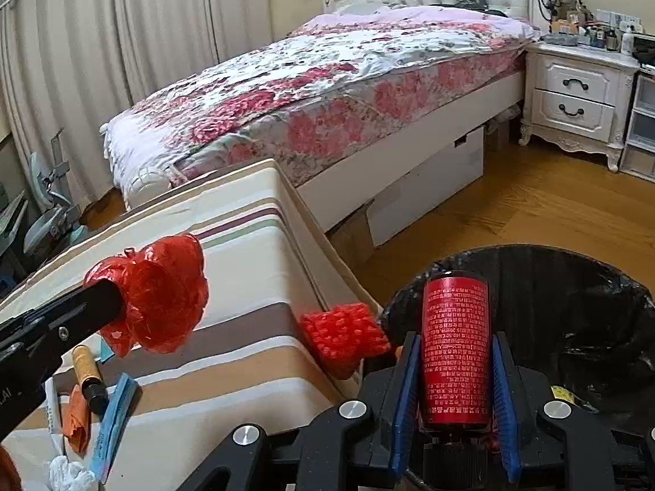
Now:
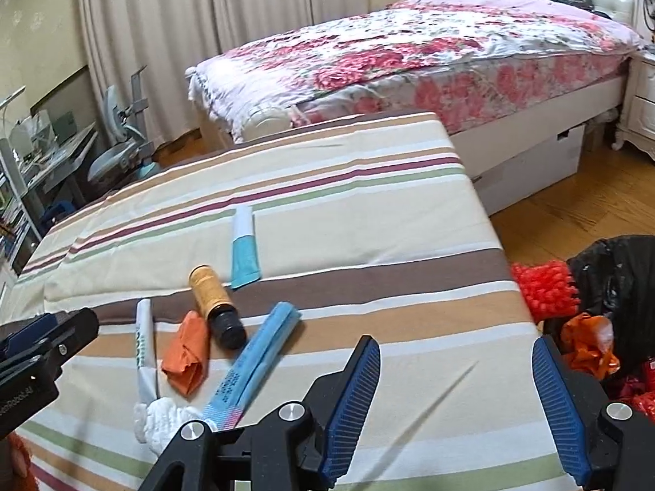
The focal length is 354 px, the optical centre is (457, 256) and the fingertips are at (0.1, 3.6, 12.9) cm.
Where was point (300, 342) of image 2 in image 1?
[139, 405]
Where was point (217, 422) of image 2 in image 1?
[96, 472]
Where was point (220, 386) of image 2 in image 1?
[95, 444]
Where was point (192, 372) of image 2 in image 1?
[79, 434]
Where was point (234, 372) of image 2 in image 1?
[101, 433]
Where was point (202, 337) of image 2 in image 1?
[83, 406]
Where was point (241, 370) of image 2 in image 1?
[104, 431]
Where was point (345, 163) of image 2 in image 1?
[185, 229]
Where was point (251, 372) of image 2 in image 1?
[109, 432]
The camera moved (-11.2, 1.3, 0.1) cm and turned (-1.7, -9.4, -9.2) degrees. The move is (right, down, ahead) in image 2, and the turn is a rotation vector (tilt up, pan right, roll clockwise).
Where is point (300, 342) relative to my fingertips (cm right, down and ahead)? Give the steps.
Same point in image 1: (139, 405)
Lens distortion: too large to triangulate
Estimated depth ≈ 18.4 cm
Right of the camera ≈ -9.0 cm
Down from the camera ≈ 4.9 cm
From the fingertips = (right, down, depth) − fingertips = (-9.0, 4.9, 18.4) − (0.1, 3.6, 12.9) = (-9.1, 1.3, 5.5) cm
Between the fingers? no
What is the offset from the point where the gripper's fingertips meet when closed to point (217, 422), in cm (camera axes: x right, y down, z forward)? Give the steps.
Same point in image 1: (96, 472)
Lens distortion: too large to triangulate
Estimated depth ≈ 14.3 cm
Right of the camera ≈ -13.0 cm
Down from the camera ≈ 9.0 cm
From the fingertips = (right, down, depth) − fingertips = (-13.0, 9.0, 14.3) − (0.1, 3.6, 12.9) = (-13.1, 5.4, 1.4) cm
Between the fingers? no
